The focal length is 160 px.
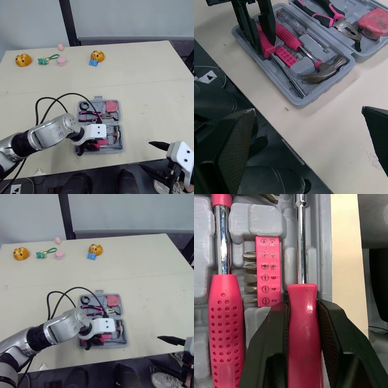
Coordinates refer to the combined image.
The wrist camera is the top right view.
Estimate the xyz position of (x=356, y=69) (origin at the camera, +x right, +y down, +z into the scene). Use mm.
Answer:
(110, -45, 264)

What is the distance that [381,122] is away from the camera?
80mm

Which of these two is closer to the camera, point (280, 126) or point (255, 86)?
point (280, 126)

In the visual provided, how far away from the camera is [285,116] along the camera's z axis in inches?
9.27

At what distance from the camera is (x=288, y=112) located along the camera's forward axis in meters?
0.24

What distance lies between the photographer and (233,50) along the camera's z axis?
0.30 meters

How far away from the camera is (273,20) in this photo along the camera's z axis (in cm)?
24.7

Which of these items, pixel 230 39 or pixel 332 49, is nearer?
pixel 332 49

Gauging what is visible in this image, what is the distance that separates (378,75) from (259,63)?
194 mm

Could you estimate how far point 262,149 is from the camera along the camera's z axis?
95.1cm

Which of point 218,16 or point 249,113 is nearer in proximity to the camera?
point 249,113

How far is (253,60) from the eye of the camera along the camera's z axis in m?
0.29

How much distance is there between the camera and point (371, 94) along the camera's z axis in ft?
0.79

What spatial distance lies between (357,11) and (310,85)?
18.6cm

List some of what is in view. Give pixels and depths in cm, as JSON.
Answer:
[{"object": "hammer", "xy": [324, 68], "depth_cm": 24.8}]

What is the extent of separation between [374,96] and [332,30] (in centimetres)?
13.7

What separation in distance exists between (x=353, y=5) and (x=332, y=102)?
0.21m

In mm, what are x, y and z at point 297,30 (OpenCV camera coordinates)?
(13, -124, 295)
